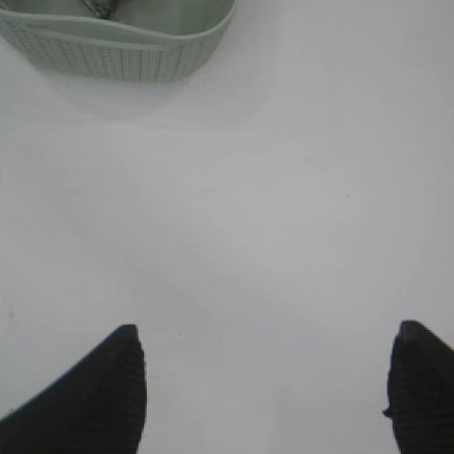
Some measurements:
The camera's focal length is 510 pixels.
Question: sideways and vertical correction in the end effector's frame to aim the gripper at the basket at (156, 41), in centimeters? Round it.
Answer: left by 5 and up by 5

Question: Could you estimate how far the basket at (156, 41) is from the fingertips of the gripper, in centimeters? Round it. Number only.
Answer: 20

